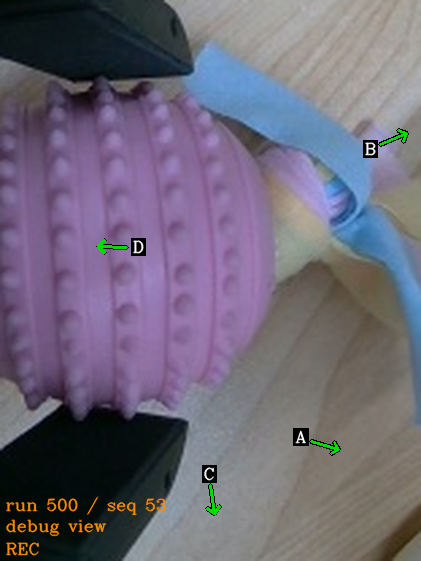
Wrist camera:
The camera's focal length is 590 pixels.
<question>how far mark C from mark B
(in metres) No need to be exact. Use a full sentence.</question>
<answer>From mark C to mark B it is 0.10 m.</answer>
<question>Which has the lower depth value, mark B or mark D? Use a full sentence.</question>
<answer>Mark B and mark D differ in depth, and the closer of them is mark D.</answer>
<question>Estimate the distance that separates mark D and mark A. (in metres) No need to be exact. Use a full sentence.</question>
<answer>Between mark D and mark A, the distance is 0.10 m.</answer>
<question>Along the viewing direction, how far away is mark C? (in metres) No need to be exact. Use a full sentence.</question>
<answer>The depth of mark C is 0.15 m.</answer>
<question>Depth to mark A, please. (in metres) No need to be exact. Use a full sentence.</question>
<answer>The range from the camera to mark A is 0.15 m.</answer>
